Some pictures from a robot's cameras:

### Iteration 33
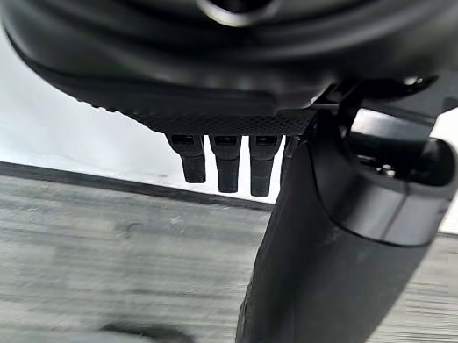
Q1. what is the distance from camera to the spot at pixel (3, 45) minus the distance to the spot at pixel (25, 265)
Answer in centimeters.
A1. -28.0 centimeters.

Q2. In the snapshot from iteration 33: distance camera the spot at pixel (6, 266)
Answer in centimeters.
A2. 51.4 centimeters.


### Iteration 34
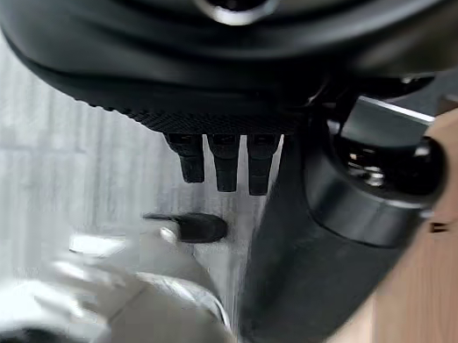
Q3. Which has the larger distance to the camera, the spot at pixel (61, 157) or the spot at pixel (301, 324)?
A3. The spot at pixel (61, 157).

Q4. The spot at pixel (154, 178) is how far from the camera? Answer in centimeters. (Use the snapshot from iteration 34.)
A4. 60.3 centimeters.

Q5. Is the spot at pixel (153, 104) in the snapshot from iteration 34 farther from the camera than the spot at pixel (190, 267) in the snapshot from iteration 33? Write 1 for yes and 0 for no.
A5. 0

